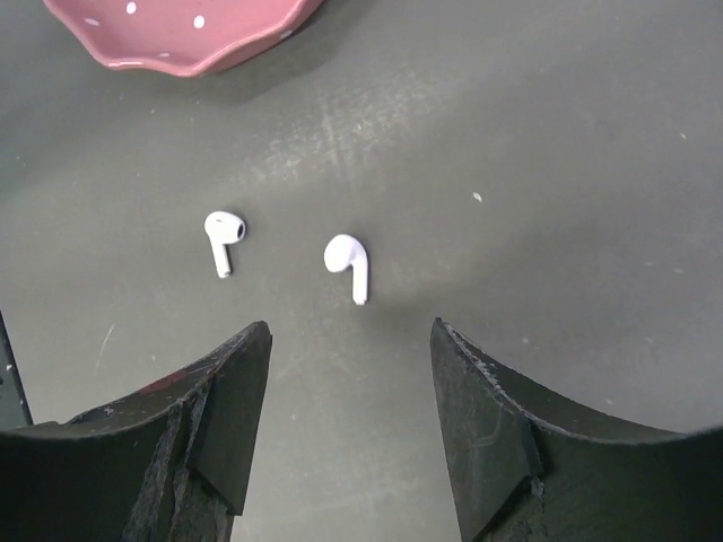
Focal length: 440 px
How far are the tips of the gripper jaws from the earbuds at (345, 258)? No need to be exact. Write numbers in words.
Six centimetres
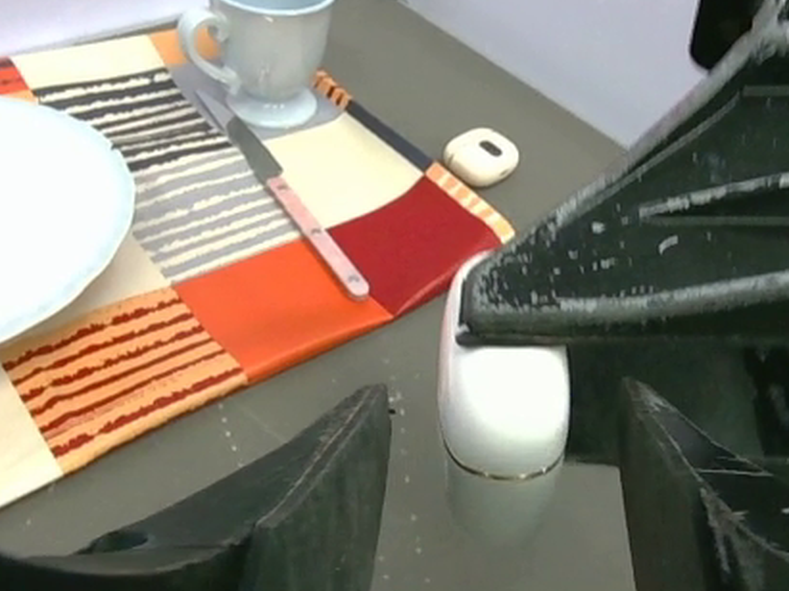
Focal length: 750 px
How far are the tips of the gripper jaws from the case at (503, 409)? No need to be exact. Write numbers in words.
Three centimetres
